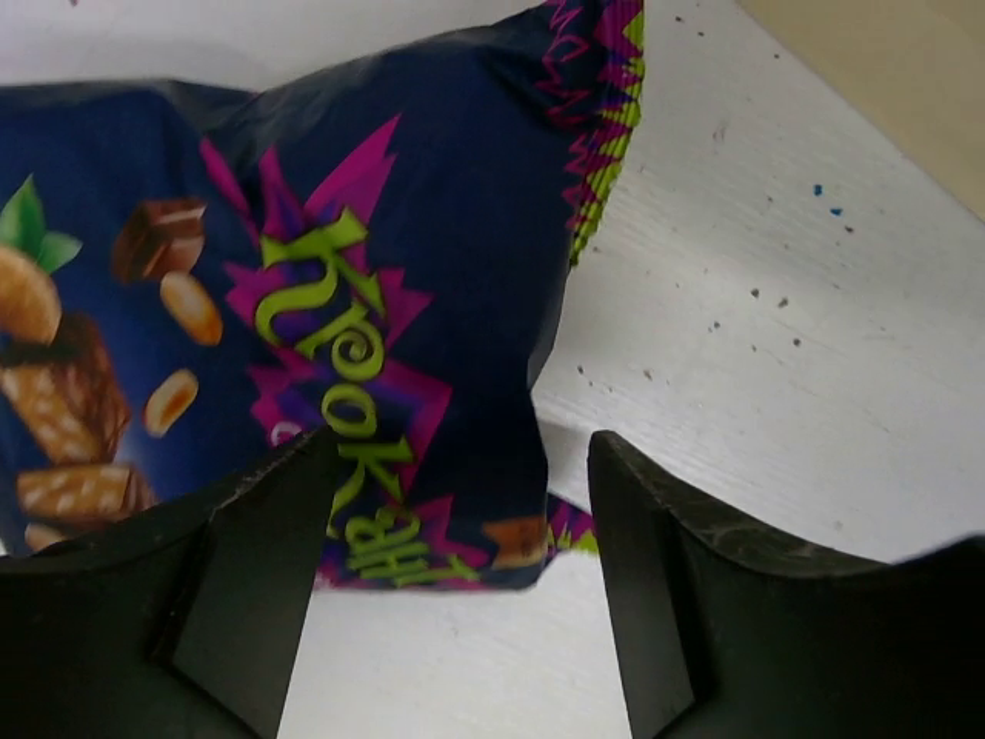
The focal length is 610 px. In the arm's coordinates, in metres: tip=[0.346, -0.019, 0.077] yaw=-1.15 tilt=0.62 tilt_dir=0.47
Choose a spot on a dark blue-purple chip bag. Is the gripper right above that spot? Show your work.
Dark blue-purple chip bag: pixel (240, 270)
Going straight down, the gripper lands at: (459, 443)
Gap right in the picture ≈ -0.054 m
Gap up in the picture ≈ 0.041 m
Picture right, in the arm's axes = (cos(yaw), sin(yaw)) = (cos(-1.15), sin(-1.15)) = (0.408, -0.913)
Picture up, in the arm's axes = (-sin(yaw), cos(yaw)) = (0.913, 0.408)
Move = gap right * picture right + gap up * picture up = -0.054 * (0.408, -0.913) + 0.041 * (0.913, 0.408) = (0.015, 0.066) m
Target = tip + move = (0.346, -0.019) + (0.015, 0.066) = (0.361, 0.047) m
Distance to move = sqrt(0.015^2 + 0.066^2) = 0.068 m
Lined up (within 0.02 m)? 0.068 >= 0.02, so no
